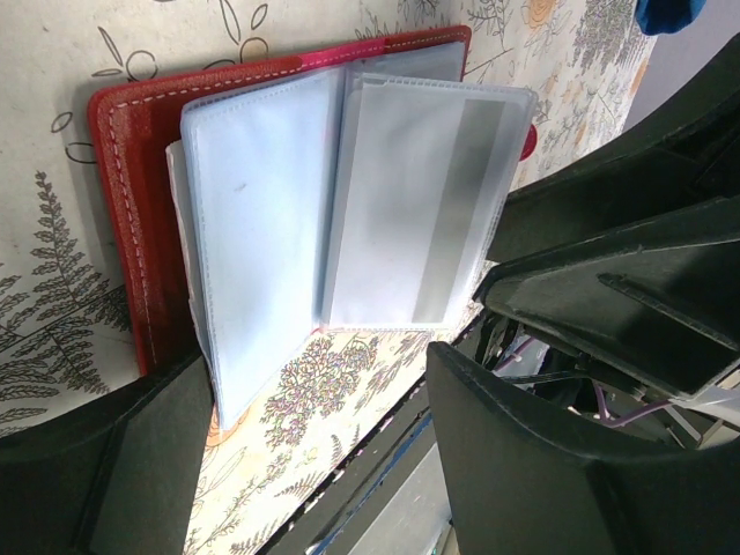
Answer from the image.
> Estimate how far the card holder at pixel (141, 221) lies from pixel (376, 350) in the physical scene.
6.9 inches
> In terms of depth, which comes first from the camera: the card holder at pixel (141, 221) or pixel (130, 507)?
pixel (130, 507)
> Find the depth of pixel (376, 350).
10.5 inches
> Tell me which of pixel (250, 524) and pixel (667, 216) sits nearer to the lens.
pixel (667, 216)
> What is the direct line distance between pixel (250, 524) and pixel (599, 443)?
7.9 inches
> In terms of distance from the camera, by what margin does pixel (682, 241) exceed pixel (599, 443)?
2.8 inches
